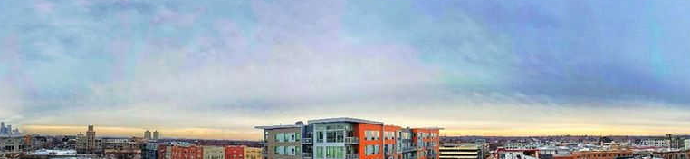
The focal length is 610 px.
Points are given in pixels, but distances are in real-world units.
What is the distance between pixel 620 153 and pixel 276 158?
56885mm

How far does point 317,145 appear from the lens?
36638mm

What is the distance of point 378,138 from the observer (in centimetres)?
3987

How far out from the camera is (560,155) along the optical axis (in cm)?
7271

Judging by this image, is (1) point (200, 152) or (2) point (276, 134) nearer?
(2) point (276, 134)

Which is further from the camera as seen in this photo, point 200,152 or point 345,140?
point 200,152

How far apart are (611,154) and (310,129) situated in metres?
55.5

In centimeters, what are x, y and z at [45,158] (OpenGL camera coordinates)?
(-3687, -975, -7543)

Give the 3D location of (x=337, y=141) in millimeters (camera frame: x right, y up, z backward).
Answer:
(-446, -3663, -35831)

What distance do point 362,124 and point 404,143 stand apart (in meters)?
11.4

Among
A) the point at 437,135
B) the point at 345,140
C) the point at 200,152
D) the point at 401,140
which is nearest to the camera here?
the point at 345,140

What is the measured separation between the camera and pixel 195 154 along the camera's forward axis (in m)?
79.2

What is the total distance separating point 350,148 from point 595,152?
5336 cm

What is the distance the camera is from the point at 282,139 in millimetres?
38718

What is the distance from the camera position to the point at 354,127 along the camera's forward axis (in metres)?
36.2

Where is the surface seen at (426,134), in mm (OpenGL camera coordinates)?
(7356, -4953, -54701)

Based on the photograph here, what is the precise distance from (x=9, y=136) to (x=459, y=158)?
51526mm

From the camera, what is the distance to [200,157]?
79356 mm

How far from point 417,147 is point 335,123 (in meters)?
17.0

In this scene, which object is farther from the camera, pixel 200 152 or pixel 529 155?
pixel 200 152

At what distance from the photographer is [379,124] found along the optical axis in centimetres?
3990

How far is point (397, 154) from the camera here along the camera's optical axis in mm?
44179

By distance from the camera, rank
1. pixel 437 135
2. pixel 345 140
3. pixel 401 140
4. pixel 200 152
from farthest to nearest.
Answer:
pixel 200 152 → pixel 437 135 → pixel 401 140 → pixel 345 140
